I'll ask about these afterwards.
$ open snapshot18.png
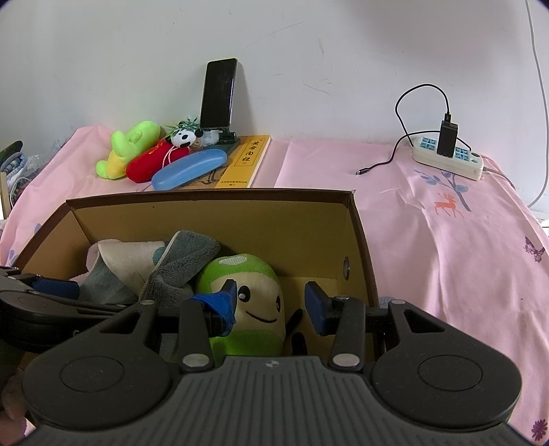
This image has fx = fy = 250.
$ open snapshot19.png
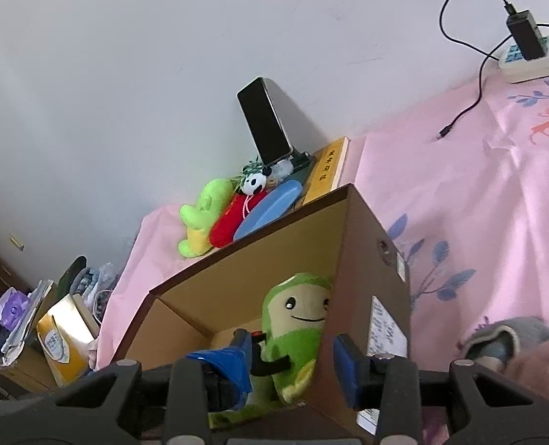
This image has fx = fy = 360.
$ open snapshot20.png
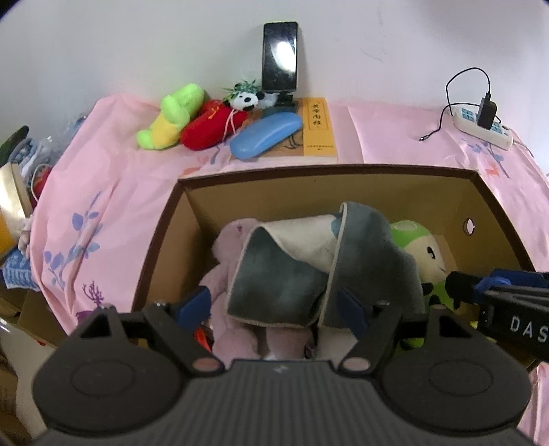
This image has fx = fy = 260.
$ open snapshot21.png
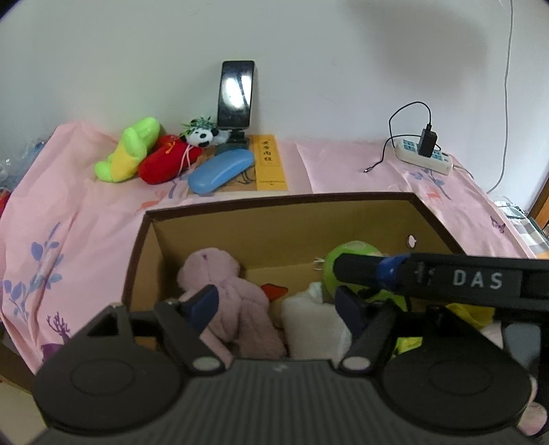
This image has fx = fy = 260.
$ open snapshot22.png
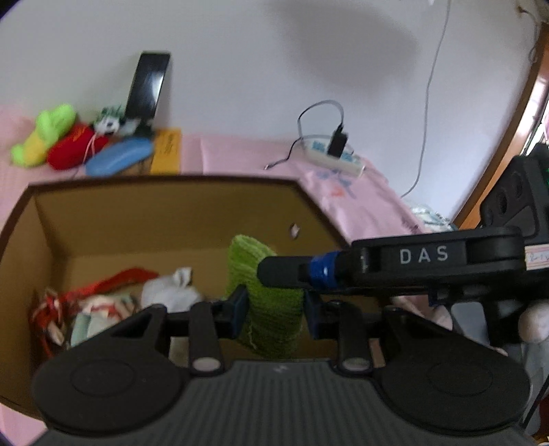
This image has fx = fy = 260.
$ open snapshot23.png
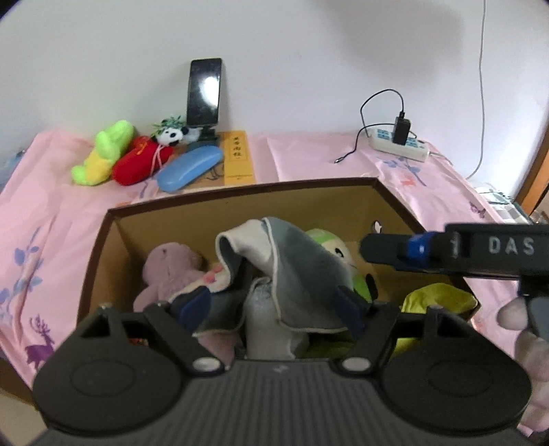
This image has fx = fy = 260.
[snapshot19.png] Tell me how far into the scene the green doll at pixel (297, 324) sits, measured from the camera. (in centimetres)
27.9 centimetres.
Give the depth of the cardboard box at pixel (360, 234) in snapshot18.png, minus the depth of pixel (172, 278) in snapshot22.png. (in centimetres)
-7.3 centimetres.
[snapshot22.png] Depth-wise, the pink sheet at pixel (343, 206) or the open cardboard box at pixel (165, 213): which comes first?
The open cardboard box.
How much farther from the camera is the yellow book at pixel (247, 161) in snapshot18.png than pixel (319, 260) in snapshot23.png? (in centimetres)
27.6 centimetres.
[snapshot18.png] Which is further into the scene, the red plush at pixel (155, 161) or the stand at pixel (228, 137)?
The stand.
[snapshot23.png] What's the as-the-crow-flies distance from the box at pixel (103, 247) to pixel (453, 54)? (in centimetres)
90.9 centimetres.
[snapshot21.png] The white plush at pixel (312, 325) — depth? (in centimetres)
20.0 centimetres.
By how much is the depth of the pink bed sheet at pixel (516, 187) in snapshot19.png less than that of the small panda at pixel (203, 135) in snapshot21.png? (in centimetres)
18.7 centimetres.
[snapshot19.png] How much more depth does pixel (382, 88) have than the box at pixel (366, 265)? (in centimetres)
34.3 centimetres.
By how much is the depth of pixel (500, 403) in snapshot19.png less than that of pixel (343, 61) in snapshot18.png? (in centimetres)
37.0 centimetres.
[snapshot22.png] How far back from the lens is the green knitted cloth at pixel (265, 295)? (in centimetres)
13.5 centimetres.
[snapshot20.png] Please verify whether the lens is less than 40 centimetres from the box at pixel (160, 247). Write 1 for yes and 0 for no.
1
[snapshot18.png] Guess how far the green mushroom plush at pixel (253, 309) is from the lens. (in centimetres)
17.2 centimetres.
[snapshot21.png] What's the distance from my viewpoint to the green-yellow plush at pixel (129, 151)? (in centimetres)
40.2 centimetres.
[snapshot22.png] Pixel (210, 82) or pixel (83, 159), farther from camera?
Pixel (210, 82).
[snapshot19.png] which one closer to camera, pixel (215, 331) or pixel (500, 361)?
Pixel (500, 361).
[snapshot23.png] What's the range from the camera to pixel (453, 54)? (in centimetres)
49.4 centimetres.
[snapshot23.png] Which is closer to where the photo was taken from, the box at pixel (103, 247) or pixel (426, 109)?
The box at pixel (103, 247).
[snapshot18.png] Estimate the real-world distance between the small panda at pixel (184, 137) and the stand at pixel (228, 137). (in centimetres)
10.4 centimetres.
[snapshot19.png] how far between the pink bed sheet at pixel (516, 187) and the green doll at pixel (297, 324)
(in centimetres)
24.1 centimetres.
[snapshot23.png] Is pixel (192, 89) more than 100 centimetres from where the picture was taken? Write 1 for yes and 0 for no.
0
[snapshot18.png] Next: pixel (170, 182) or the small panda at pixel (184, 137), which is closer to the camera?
Pixel (170, 182).
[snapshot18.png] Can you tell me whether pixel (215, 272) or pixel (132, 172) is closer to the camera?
Pixel (215, 272).
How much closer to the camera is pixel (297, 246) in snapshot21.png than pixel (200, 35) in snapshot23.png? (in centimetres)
10.5 centimetres.
